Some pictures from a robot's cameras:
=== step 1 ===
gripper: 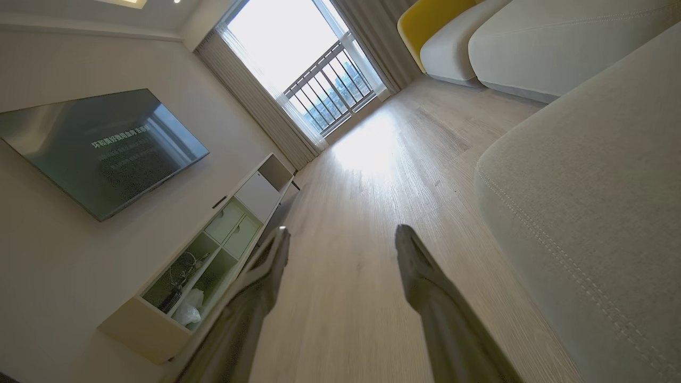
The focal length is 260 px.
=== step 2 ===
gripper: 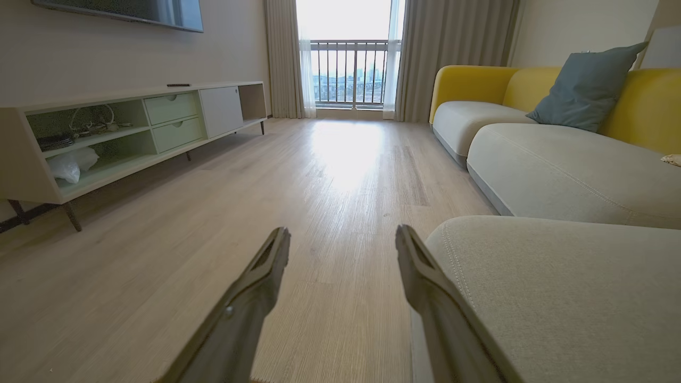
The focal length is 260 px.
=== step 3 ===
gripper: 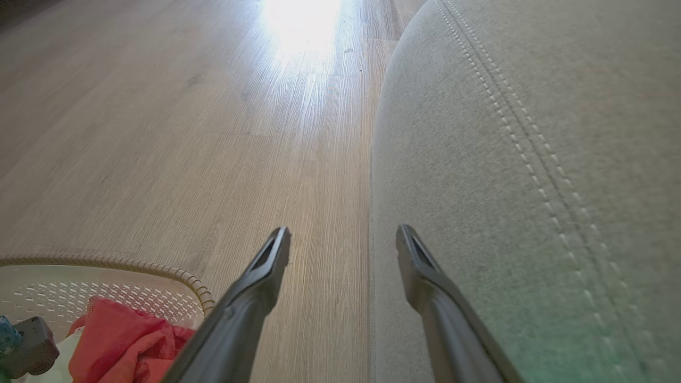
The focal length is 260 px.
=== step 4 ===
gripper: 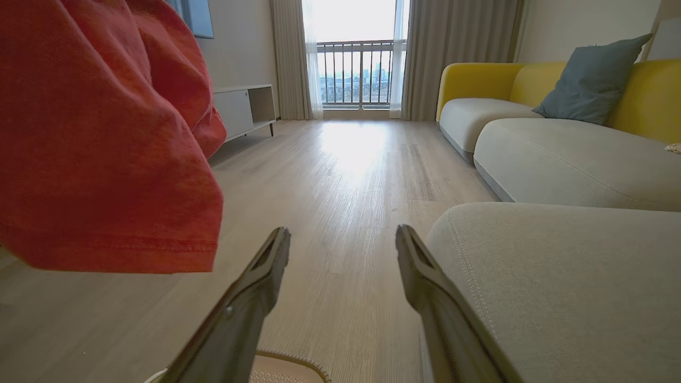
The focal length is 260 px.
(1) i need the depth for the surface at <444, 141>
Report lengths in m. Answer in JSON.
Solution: {"result_m": 2.33}
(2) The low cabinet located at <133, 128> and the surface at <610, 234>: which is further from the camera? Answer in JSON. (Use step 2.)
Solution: {"result": "low cabinet located at <133, 128>"}
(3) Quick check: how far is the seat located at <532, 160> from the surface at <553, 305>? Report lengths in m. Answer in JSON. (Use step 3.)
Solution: {"result_m": 0.06}
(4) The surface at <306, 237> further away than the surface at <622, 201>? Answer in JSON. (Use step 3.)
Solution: {"result": true}
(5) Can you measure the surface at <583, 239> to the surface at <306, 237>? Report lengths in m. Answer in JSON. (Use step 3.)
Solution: {"result_m": 0.40}
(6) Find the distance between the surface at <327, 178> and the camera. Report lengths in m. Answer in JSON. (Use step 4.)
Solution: {"result_m": 1.63}
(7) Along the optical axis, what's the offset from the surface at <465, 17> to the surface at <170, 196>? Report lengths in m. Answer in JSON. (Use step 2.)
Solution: {"result_m": -1.58}
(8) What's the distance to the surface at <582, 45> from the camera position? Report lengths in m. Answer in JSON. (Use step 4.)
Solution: {"result_m": 1.94}
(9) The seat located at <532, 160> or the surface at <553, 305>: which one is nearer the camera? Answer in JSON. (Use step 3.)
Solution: {"result": "surface at <553, 305>"}
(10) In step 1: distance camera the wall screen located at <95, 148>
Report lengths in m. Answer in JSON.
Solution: {"result_m": 1.53}
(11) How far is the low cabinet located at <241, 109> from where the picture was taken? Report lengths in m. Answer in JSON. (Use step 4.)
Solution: {"result_m": 2.03}
